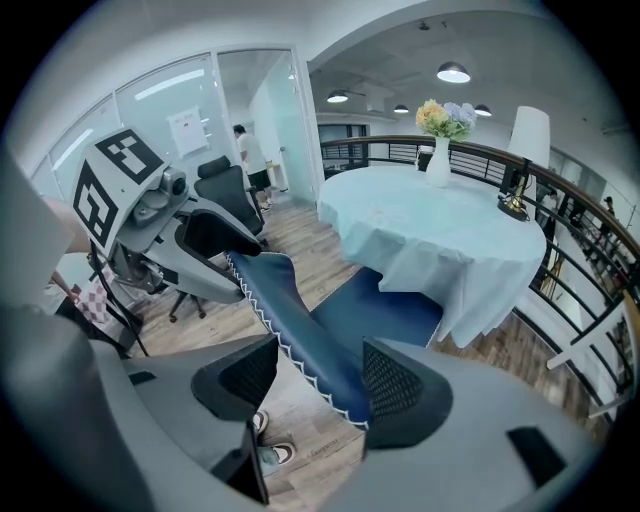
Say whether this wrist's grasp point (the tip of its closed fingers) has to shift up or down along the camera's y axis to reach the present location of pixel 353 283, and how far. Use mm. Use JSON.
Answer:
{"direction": "down", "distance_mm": 42}

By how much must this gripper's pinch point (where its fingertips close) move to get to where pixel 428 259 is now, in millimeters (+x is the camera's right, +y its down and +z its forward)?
(226, -56, 162)

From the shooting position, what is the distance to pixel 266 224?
2249mm

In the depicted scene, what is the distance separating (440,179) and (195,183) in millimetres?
1879

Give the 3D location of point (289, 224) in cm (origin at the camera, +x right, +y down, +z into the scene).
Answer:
(-44.8, -52.7, 213.1)

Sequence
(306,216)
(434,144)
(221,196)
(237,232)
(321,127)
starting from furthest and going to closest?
(321,127) > (306,216) > (221,196) > (434,144) > (237,232)

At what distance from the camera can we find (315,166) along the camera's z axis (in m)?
1.873

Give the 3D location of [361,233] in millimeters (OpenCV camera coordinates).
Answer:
(98, -65, 351)

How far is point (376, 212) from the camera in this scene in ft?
1.170

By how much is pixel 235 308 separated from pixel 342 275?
3.027ft

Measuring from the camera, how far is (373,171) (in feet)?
2.501

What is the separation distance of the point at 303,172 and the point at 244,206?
118.2 cm

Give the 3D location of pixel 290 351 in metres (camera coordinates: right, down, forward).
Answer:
(-0.018, 0.054, 0.082)

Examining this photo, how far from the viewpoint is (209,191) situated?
119.9cm

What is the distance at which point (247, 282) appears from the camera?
0.409 feet

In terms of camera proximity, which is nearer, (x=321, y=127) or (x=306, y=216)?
(x=306, y=216)

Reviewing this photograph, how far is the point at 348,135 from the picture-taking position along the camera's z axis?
4.399 m

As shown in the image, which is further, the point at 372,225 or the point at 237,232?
the point at 372,225

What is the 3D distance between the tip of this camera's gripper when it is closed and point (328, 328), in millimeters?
418

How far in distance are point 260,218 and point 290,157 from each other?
154.2 cm

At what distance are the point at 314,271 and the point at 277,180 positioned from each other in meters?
2.821

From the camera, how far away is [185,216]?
0.128m

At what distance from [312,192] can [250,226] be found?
1.287m

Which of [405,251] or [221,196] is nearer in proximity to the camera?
[405,251]

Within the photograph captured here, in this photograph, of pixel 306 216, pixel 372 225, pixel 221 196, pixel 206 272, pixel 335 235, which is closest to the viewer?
pixel 206 272

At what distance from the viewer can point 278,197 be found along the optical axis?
308.1 centimetres

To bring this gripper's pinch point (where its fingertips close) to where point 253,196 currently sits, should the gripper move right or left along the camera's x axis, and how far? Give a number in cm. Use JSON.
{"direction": "left", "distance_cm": 55.4}
